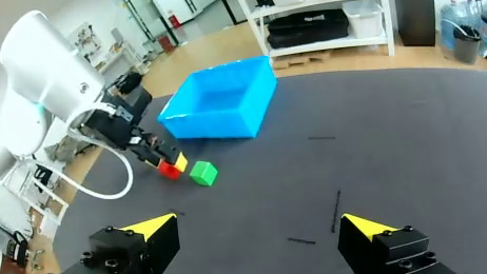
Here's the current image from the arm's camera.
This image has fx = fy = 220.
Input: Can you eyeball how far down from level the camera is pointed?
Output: 40°
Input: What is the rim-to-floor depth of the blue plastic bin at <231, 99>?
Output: 0.071 m
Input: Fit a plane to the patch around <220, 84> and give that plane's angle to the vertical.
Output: 6°
